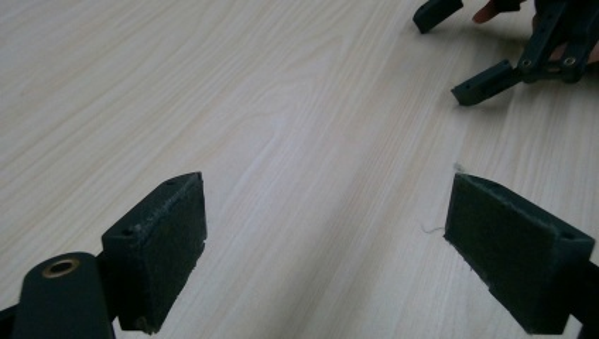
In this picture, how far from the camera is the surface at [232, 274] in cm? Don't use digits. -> seventeen centimetres
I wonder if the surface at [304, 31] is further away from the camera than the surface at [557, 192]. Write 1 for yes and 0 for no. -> 1
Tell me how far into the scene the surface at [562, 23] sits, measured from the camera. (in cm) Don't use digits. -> twenty centimetres
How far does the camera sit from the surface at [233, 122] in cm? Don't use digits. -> twenty-three centimetres
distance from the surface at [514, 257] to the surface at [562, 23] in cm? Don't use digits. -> twenty-two centimetres
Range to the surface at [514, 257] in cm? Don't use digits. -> seven centimetres
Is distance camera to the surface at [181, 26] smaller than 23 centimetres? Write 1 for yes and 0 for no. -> 0
